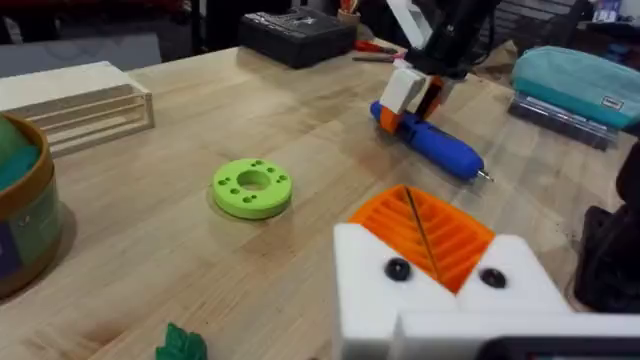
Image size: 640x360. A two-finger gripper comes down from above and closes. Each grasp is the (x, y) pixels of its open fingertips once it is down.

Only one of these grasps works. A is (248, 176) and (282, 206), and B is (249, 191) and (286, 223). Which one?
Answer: B

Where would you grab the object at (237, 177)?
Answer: [[255, 190], [289, 217]]

